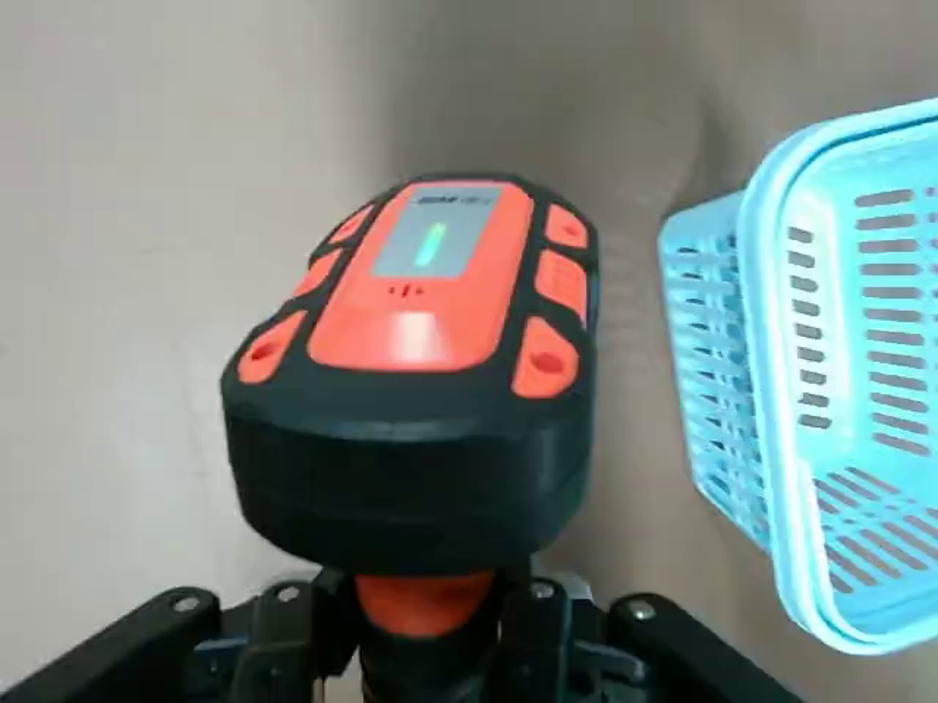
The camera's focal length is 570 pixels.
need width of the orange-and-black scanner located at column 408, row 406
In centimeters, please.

It's about 5.8 centimeters across.

